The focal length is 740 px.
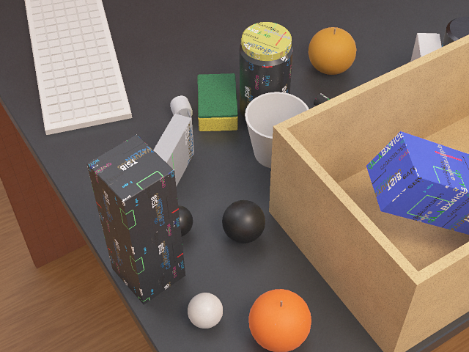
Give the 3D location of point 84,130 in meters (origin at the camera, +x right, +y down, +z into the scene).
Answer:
(-0.226, -0.068, 1.121)

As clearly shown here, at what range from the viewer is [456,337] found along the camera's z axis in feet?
6.273

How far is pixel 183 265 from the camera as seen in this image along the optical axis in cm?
93.6

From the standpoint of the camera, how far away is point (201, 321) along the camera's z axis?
882 mm

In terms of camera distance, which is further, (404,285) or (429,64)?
(429,64)

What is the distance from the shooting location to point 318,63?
45.75 inches

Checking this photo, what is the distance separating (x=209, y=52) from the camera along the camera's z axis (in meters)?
1.233

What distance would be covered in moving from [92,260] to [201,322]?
4.068 ft

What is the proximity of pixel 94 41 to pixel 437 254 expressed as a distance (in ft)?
2.121

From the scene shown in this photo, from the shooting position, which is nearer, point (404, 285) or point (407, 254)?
point (404, 285)

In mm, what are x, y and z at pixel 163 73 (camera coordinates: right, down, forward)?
(-114, -165, 1200)

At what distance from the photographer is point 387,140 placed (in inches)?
41.14

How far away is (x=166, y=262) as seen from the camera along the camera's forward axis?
2.963 feet

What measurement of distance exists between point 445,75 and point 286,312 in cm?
40.5

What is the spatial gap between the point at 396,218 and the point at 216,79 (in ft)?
1.138

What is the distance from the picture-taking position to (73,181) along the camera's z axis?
3.473ft

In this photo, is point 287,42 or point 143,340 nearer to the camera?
point 287,42

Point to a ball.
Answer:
(243, 221)
